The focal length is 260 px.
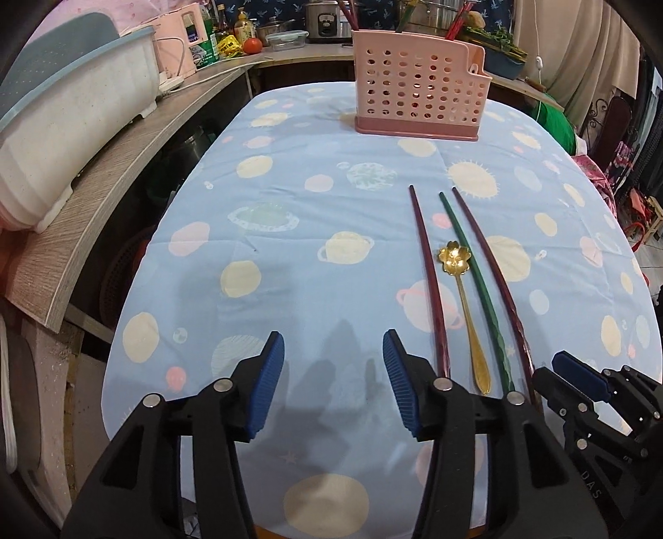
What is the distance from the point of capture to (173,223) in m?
0.24

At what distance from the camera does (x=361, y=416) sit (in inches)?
5.44

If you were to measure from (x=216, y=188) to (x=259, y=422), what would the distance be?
0.26m

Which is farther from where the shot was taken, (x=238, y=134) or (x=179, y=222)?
(x=238, y=134)

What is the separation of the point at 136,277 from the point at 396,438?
27.0 cm

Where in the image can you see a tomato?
(252,44)

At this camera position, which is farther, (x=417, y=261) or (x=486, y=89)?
(x=486, y=89)

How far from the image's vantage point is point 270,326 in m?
0.17

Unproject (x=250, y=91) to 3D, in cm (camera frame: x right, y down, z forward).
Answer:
(-25.1, -54.7, 61.6)

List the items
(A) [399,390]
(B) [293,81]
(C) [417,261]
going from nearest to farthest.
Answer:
(A) [399,390], (C) [417,261], (B) [293,81]

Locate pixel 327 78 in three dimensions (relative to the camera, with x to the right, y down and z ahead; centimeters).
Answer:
(-1.4, -61.9, 66.0)

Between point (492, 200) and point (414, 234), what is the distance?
0.11 metres

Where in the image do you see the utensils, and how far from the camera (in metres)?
(455,259), 0.188 metres

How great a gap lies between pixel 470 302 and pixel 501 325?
33mm

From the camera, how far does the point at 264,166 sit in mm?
278

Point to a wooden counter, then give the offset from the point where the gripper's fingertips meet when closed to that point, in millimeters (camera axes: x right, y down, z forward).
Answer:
(124, 166), offset (-251, -159, 81)

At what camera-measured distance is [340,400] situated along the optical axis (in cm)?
14.5

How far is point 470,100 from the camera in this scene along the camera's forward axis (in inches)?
9.84

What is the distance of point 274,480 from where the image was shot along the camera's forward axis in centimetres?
11.6

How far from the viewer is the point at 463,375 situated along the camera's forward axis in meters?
0.14
